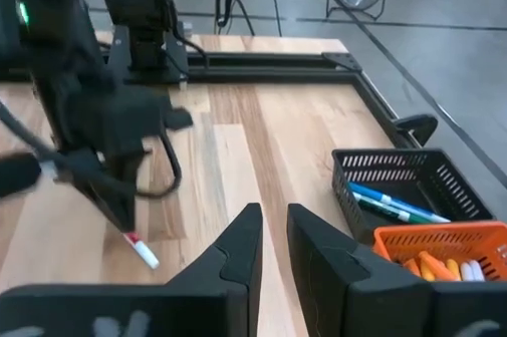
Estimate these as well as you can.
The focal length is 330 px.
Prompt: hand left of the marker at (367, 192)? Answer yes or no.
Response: Yes.

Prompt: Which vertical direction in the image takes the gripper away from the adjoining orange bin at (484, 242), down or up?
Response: Up.

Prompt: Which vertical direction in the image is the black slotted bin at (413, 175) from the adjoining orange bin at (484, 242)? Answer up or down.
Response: Up.

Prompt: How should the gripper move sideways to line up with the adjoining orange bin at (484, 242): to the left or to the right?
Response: Right.

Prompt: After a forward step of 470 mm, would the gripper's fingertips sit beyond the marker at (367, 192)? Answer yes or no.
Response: Yes.

